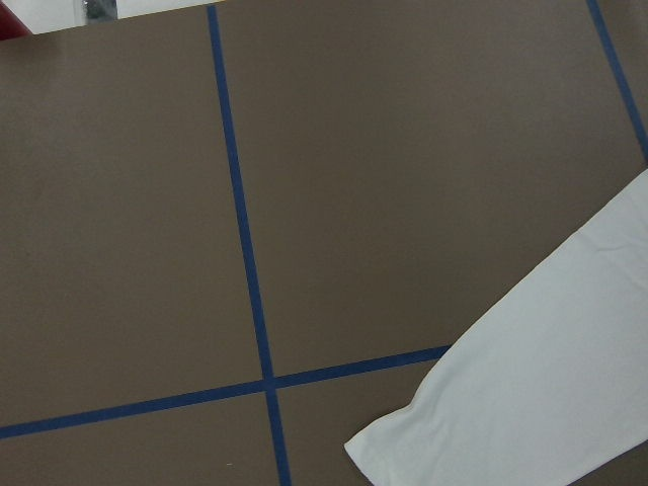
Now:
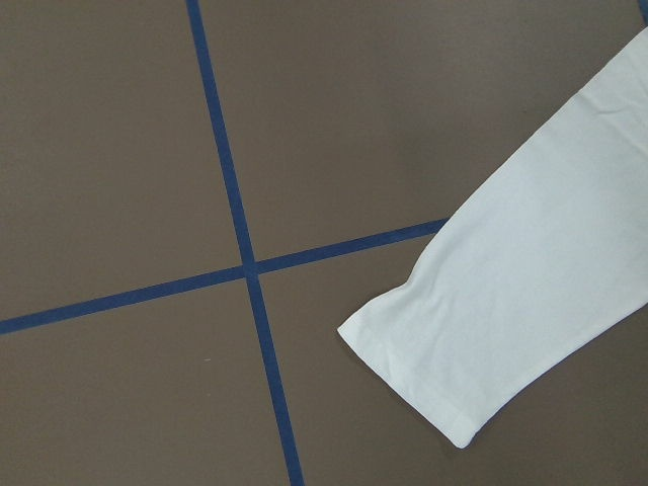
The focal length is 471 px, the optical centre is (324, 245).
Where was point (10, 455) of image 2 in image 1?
out of view
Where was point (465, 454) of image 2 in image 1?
out of view
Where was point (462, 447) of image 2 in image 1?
out of view
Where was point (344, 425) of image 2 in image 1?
out of view
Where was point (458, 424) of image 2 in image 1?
out of view
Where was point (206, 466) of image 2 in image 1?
out of view
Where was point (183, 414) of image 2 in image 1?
out of view
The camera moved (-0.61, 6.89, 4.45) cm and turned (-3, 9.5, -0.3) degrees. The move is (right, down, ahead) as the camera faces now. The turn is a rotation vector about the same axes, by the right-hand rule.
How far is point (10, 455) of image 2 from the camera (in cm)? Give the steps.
In image 1: out of view, so can't triangulate
Estimated depth: about 33.6 cm
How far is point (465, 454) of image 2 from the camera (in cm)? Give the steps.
In image 1: out of view, so can't triangulate
Estimated depth: about 36.4 cm
